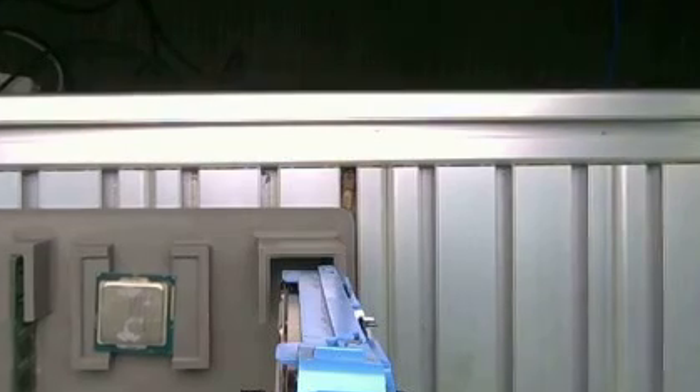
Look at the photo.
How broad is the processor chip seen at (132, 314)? 3.6 cm
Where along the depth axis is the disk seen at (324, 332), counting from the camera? 17.2 cm
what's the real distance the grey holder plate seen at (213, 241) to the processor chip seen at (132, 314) 5.1 cm
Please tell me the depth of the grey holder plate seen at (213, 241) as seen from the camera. 32.4 cm
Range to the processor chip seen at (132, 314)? 31.1 cm
